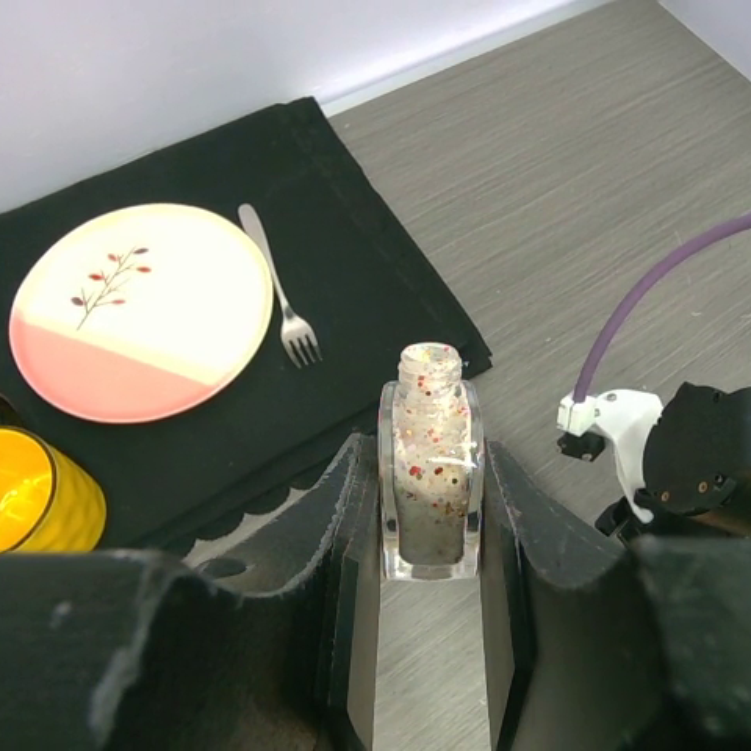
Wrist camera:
The pink plate at (141, 313) measures 206 mm across.
